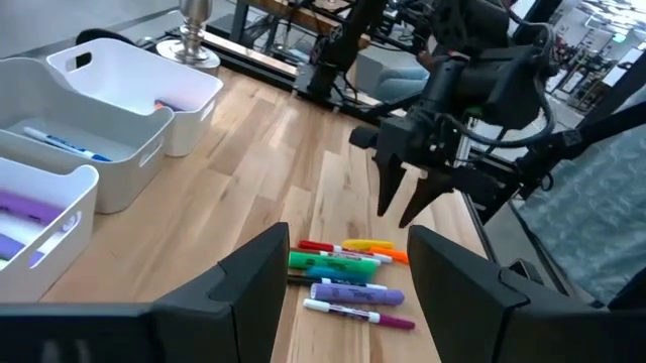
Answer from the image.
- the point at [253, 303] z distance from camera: 7 centimeters
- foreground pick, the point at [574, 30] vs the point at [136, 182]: The point at [136, 182]
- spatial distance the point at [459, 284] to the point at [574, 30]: 571 centimeters
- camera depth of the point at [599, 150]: 224 centimeters
